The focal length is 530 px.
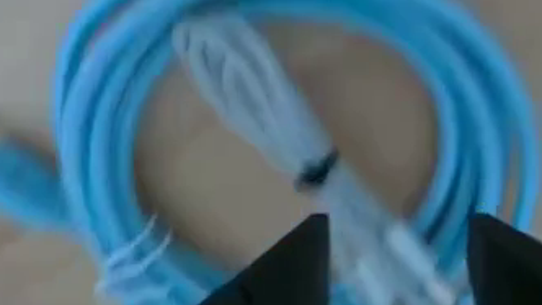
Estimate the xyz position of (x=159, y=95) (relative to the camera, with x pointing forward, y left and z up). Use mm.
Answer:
(171, 34, 18)

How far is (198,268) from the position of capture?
18.9 centimetres

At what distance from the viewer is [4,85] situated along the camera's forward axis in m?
0.176

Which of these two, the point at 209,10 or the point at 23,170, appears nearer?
the point at 209,10

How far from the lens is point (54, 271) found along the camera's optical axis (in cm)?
20.6

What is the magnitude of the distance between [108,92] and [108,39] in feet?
0.052

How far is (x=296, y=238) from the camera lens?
93 millimetres

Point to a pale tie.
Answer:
(257, 100)

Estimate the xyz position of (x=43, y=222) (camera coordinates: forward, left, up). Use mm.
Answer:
(179, 71, -22)

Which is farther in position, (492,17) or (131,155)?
(131,155)

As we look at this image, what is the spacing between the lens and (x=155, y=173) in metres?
0.183

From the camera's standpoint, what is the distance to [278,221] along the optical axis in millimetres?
186

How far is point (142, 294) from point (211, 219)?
33mm

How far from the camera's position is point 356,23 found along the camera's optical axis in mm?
145

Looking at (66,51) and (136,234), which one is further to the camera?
(136,234)

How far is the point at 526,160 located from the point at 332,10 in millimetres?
75

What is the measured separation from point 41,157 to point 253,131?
74mm

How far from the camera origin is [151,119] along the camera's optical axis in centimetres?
17.5
